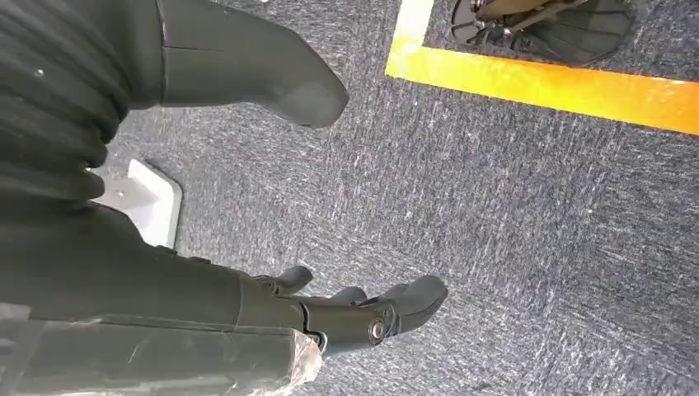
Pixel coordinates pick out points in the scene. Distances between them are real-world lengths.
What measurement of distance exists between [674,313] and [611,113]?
0.256 metres

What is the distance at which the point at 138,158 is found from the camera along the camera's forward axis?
110.9 cm

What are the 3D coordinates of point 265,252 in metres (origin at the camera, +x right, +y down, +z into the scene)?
(-0.195, 0.121, 0.828)

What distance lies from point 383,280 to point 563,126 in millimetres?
380

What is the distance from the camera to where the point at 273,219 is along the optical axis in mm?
803

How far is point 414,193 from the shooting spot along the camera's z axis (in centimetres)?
60.6

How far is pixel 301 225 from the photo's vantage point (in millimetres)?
758

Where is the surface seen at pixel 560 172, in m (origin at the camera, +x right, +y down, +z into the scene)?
(0.285, -0.038, 0.481)

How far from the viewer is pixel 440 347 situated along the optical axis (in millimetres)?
612

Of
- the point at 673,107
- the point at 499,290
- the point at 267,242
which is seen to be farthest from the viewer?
the point at 267,242

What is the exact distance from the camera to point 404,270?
632 mm

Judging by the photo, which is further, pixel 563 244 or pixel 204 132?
pixel 204 132

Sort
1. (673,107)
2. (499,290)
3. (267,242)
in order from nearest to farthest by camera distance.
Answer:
1. (673,107)
2. (499,290)
3. (267,242)

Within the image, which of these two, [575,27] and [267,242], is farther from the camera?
[267,242]

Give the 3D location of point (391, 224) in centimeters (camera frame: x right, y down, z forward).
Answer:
(7.5, 4.3, 63.6)

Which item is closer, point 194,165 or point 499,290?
point 499,290

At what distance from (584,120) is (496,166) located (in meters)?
0.123

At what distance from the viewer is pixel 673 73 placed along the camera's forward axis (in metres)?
0.408

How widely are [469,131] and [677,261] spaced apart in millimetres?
301

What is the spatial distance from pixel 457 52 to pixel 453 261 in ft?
1.077

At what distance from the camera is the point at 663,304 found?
17.13 inches

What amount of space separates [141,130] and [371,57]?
818 mm

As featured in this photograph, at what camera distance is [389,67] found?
61.0 centimetres
